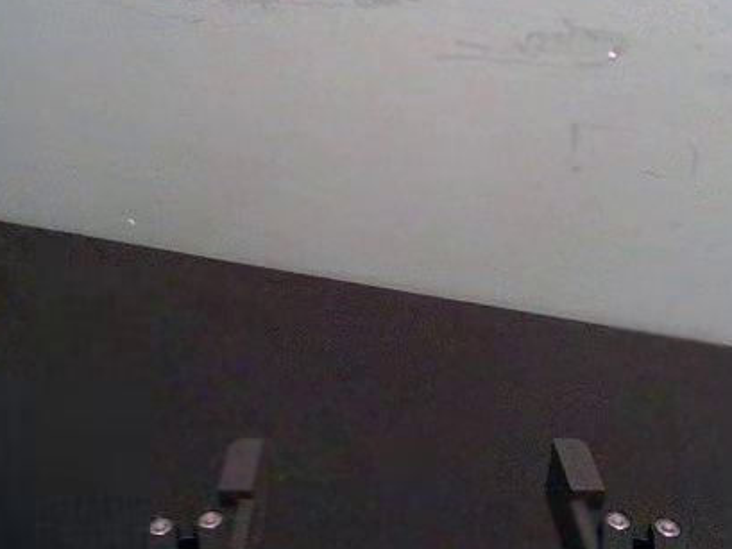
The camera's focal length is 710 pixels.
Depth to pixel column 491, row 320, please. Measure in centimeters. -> The depth is 40.1 cm.
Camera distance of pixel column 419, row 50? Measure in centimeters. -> About 35.9 cm.
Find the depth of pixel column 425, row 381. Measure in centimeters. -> The depth is 34.9 cm.
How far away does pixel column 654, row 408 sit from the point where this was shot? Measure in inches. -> 13.7 in, roughly.
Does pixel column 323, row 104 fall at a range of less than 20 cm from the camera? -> no
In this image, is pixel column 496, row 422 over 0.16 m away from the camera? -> yes
